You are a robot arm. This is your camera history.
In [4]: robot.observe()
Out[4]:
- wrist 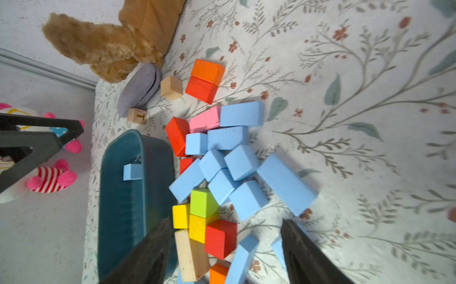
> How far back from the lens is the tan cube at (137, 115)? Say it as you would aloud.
thirty-six centimetres
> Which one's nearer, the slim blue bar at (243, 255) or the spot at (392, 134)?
the spot at (392, 134)
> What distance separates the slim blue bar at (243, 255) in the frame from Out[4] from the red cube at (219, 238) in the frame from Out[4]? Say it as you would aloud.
three centimetres
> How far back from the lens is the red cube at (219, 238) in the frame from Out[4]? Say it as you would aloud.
nineteen centimetres
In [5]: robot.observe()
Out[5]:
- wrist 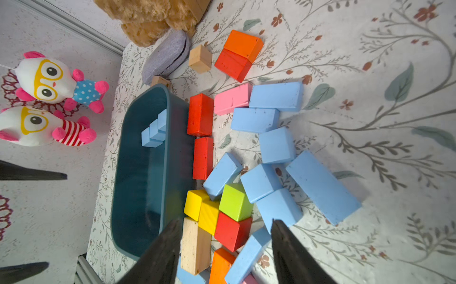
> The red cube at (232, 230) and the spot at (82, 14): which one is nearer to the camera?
the red cube at (232, 230)
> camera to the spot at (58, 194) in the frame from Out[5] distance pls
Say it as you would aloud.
fifty-two centimetres
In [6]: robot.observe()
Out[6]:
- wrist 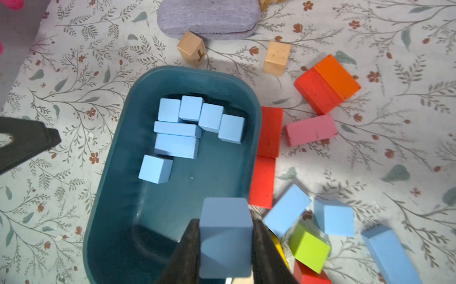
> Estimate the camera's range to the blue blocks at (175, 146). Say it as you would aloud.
twenty-three centimetres
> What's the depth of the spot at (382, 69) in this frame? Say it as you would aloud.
twenty-two centimetres
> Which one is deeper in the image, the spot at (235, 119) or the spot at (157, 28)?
the spot at (157, 28)
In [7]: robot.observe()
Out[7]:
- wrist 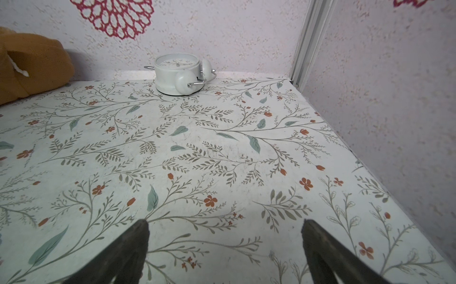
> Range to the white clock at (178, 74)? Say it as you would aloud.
thirty-two centimetres
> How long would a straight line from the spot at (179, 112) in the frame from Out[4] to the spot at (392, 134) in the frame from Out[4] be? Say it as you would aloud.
thirty centimetres
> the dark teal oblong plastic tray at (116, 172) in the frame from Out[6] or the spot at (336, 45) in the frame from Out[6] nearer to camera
the dark teal oblong plastic tray at (116, 172) in the frame from Out[6]
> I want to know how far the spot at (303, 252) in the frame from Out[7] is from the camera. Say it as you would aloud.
sixteen centimetres
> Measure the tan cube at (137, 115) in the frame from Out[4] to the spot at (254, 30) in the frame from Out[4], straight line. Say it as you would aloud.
twenty-nine centimetres
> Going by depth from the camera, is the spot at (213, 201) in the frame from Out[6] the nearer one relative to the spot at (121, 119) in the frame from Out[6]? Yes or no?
yes
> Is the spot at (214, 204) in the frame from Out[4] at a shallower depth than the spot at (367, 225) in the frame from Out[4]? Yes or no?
no
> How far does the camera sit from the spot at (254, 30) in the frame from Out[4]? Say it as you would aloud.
twenty-four centimetres
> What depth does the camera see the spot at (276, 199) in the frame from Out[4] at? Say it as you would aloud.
nineteen centimetres
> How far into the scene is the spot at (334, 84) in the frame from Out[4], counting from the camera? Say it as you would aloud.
seventeen centimetres
